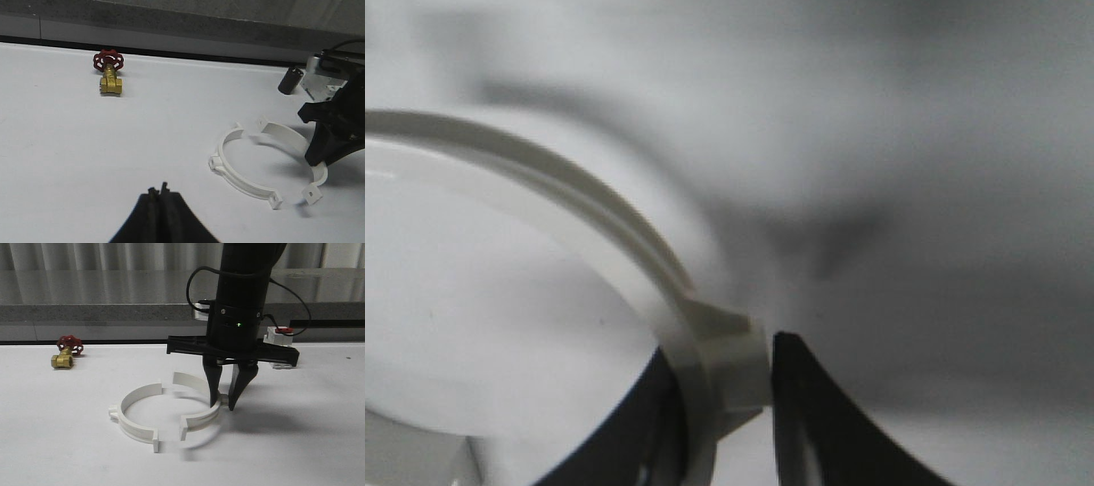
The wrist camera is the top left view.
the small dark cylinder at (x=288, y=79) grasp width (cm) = 3.0
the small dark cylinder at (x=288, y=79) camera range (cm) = 61.2
